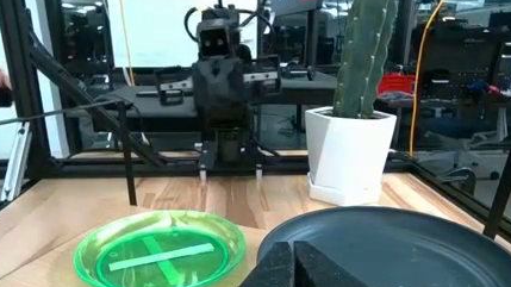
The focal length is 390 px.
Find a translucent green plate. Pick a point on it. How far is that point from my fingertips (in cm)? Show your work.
Where the fingertips would meet: at (294, 255), depth ≈ 10.9 cm
Translucent green plate: at (157, 254), depth ≈ 38.7 cm
Ahead = object depth − fingertip depth = 38.7 − 10.9 = 27.8 cm
Right of the fingertips ≈ -11.0 cm
Down from the fingertips ≈ 4.6 cm
Total distance = √(ahead² + right² + down²) = √(27.8² + (-11.0)² + 4.6²) = 30.2 cm
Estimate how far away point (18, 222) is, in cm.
55.5
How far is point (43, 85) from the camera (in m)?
0.74
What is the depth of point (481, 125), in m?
3.46
